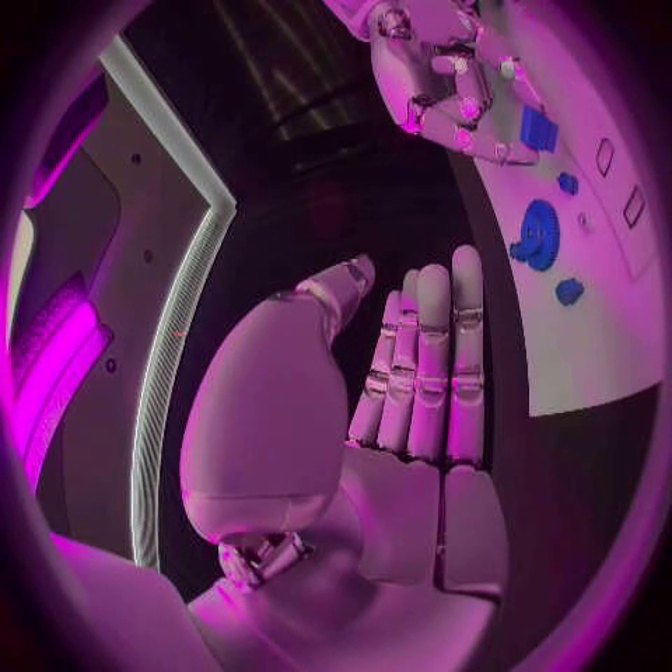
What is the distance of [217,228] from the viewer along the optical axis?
112.0 centimetres

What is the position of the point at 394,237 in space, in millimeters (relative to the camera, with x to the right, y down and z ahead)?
(227, -326, 727)

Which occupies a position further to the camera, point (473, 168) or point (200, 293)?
point (200, 293)

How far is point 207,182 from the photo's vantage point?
3.110 feet

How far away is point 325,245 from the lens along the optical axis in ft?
2.726

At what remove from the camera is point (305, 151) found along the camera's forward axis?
3.544 ft

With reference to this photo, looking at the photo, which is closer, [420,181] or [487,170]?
[487,170]

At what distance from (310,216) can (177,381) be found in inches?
43.19

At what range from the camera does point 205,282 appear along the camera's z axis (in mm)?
1047

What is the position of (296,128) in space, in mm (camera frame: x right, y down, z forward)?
(-300, -1143, 982)

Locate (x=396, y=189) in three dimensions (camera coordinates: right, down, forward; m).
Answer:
(0.287, -0.582, 0.814)

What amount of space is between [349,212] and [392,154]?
1.573ft

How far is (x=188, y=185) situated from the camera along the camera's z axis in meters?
0.868

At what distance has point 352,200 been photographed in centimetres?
87.4

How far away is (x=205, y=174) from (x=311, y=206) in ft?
2.663

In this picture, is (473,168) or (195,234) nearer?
(473,168)

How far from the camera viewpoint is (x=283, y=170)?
116.8cm

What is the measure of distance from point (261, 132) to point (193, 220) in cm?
67.4

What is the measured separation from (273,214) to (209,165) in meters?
0.576

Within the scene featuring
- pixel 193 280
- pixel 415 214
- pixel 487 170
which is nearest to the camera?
pixel 487 170

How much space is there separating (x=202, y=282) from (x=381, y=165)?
126.0 centimetres

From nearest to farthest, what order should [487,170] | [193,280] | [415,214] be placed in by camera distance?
[487,170]
[415,214]
[193,280]

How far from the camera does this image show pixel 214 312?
36.45 inches
